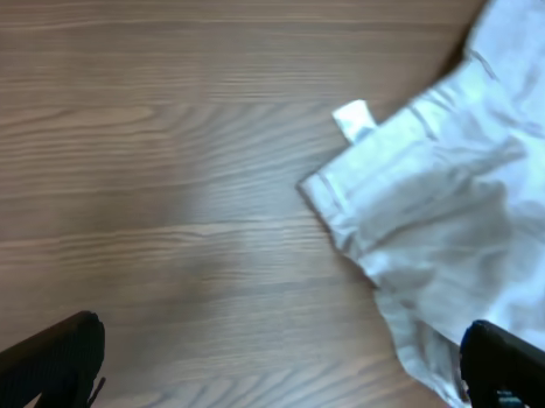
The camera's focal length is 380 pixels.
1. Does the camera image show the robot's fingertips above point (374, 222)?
No.
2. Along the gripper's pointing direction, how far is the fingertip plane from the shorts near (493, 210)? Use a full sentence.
The axial distance from the jaws to the shorts near (493, 210) is 32.4 centimetres.
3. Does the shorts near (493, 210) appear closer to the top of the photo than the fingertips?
Yes.
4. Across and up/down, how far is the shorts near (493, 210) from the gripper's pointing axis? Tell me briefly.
It's 24.6 centimetres right and 13.5 centimetres down.
